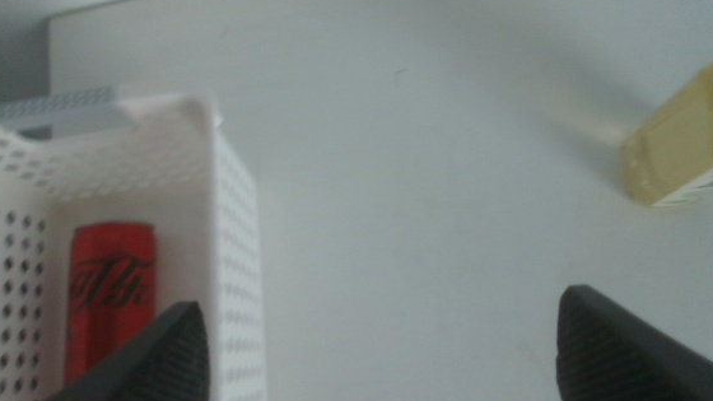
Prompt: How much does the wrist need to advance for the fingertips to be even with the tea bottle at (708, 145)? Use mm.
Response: About 202 mm.

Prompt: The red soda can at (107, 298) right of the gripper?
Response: No

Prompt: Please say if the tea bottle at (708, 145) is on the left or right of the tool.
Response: From what I can see, right.

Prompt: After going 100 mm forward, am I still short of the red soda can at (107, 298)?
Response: Yes

